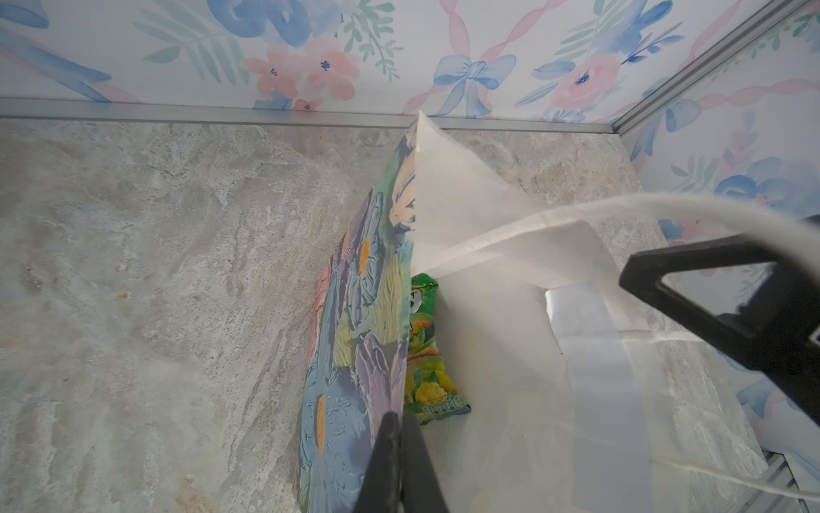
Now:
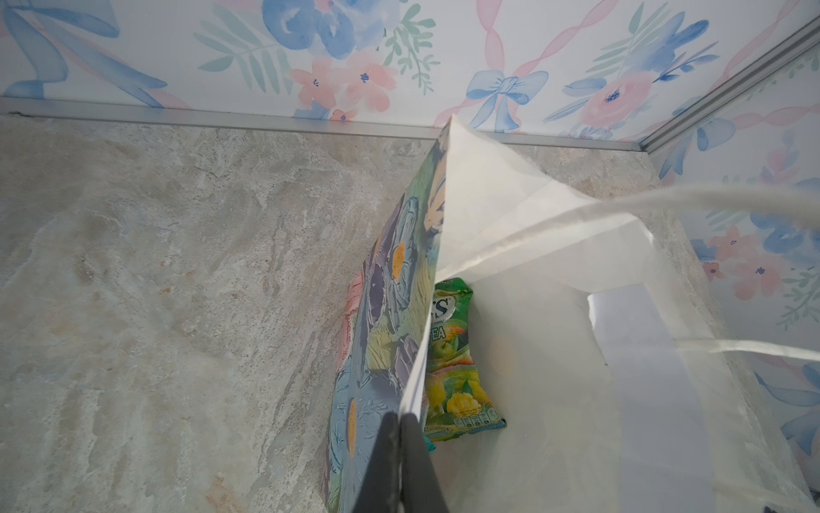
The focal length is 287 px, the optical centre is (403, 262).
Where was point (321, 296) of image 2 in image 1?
[288, 293]
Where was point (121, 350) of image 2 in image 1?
[77, 360]
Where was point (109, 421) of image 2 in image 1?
[68, 432]
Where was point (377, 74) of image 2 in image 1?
[338, 61]
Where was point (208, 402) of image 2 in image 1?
[173, 406]
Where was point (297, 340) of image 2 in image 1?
[263, 339]
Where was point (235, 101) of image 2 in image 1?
[189, 93]
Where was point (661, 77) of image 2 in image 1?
[629, 59]
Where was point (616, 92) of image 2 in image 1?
[586, 75]
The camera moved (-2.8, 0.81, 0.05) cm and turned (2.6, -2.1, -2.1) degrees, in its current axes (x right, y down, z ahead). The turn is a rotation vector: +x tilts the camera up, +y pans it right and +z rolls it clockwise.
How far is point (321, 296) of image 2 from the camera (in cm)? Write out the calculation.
In image 1: (288, 293)
Lens distortion: small
Corrected for the turn = (288, 293) rotated by (-2.6, 2.1, 2.1) degrees = (298, 302)
Parallax in x = 298 - 321 = -23 px
Pixels from centre = 298 - 403 = -105 px
Depth = (focal length × move right - pixels from centre × move ahead) / parallax = (287 × (-2.8) - (-105) × 0.05) / (-23) = (-803.6 - (-5.25)) / (-23) = -798.35 / (-23) = 34.7 cm
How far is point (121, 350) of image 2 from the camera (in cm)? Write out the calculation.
In image 1: (77, 360)
Lens distortion: small
Corrected for the turn = (77, 360) rotated by (-2.6, 2.1, 2.1) degrees = (92, 359)
Parallax in x = 92 - 121 = -29 px
Pixels from centre = 92 - 403 = -311 px
Depth = (focal length × move right - pixels from centre × move ahead) / parallax = (287 × (-2.8) - (-311) × 0.05) / (-29) = (-803.6 - (-15.55)) / (-29) = -788.05 / (-29) = 27.2 cm
